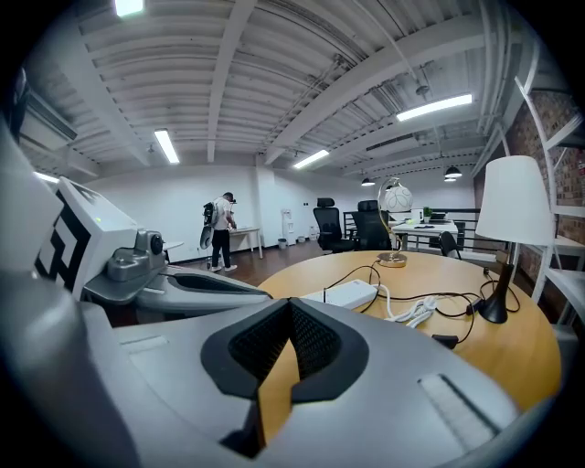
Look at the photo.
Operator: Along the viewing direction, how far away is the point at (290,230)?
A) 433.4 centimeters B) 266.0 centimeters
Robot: A) 433.4 centimeters
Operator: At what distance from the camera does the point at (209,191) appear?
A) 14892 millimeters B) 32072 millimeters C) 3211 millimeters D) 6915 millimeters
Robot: C) 3211 millimeters
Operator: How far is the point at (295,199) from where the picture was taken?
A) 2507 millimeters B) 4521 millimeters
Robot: B) 4521 millimeters
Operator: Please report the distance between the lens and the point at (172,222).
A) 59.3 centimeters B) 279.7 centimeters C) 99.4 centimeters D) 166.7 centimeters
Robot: B) 279.7 centimeters
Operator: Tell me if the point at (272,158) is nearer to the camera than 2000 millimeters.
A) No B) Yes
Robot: A) No
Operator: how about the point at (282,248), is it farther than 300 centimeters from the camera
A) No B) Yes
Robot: B) Yes
